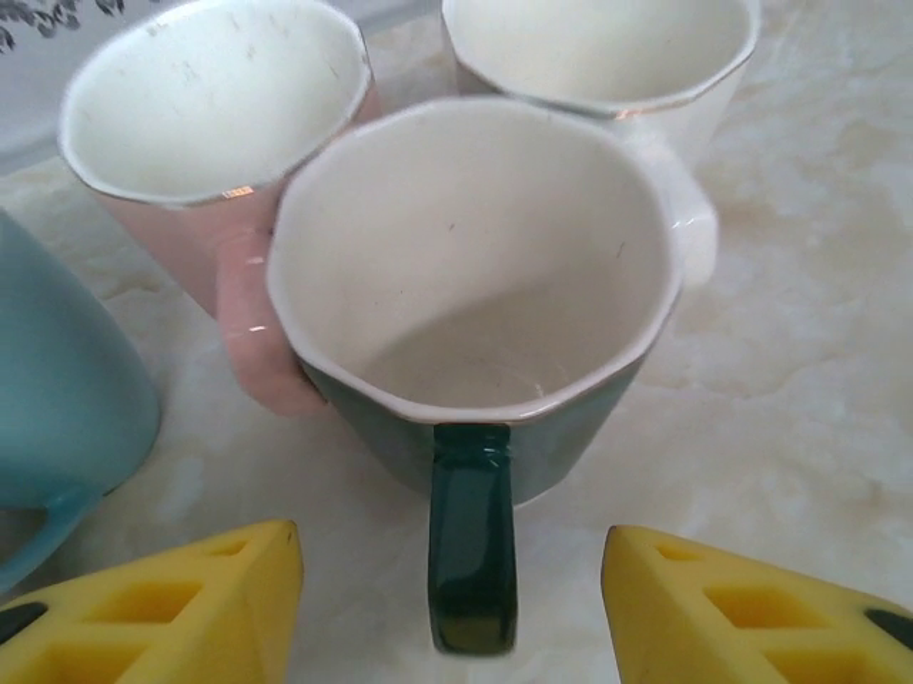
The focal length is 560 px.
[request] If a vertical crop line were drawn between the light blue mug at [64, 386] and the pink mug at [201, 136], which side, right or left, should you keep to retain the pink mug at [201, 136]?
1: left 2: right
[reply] 2
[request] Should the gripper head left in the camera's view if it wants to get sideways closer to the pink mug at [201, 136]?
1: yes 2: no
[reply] 1
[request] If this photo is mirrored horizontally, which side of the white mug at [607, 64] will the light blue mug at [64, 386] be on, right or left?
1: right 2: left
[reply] 1
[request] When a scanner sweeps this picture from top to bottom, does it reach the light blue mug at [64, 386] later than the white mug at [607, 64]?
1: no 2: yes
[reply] 2
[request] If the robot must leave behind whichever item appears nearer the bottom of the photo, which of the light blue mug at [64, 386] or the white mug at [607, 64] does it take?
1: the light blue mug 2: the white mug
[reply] 2
